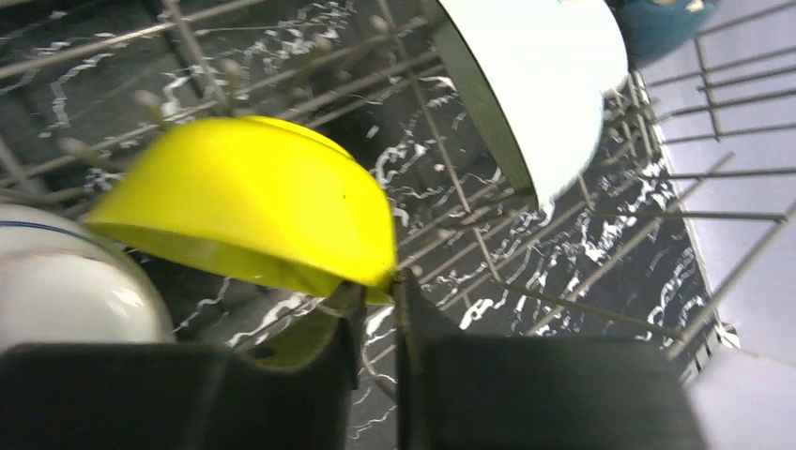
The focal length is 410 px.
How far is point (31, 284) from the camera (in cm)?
9.9
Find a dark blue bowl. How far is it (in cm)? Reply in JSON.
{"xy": [659, 25], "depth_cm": 23.8}
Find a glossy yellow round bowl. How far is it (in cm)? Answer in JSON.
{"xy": [247, 201], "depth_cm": 10.4}
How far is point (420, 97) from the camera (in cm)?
29.5
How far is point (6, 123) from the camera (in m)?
0.19
